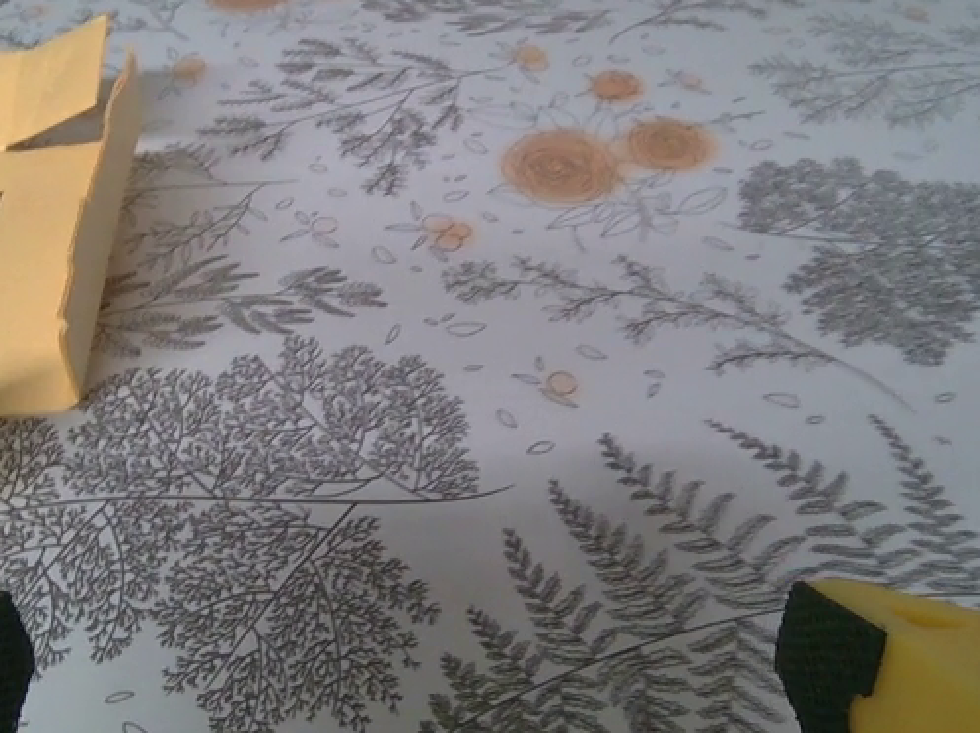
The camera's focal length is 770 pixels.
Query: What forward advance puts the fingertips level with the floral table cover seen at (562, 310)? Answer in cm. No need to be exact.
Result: 14 cm more.
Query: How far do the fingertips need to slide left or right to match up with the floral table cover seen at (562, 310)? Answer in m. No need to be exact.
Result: Looks like 0.05 m right.
